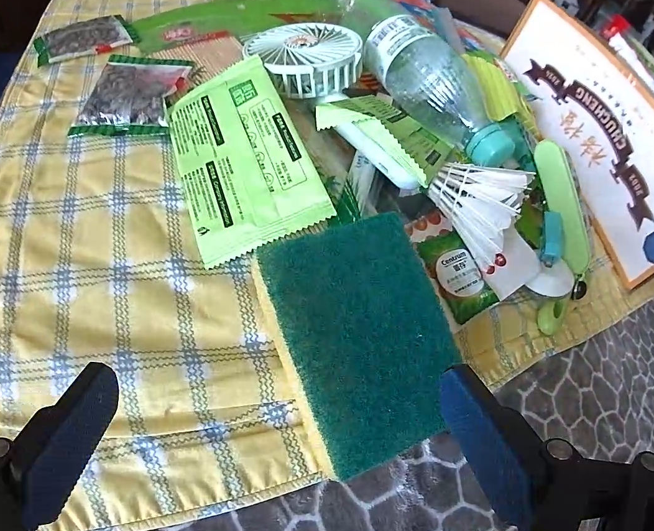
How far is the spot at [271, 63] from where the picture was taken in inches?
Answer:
8.5
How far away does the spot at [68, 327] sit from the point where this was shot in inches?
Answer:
5.6
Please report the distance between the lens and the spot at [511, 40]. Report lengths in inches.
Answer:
16.0
